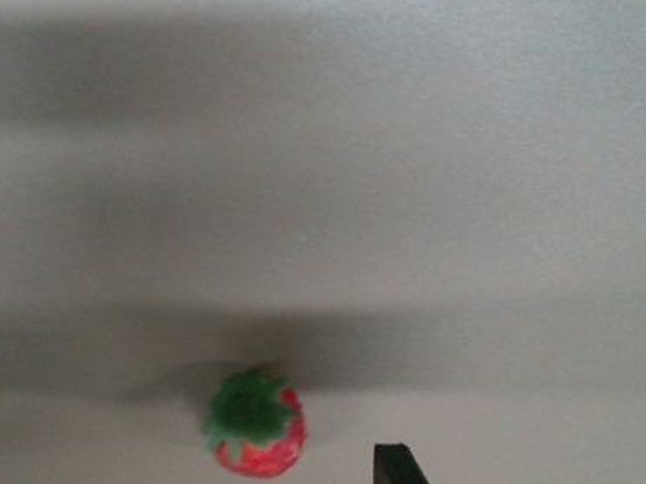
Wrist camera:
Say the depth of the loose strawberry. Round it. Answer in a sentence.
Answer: The depth is 21 cm.
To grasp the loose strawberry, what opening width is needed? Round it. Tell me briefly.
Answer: About 3 cm, judging by the image.
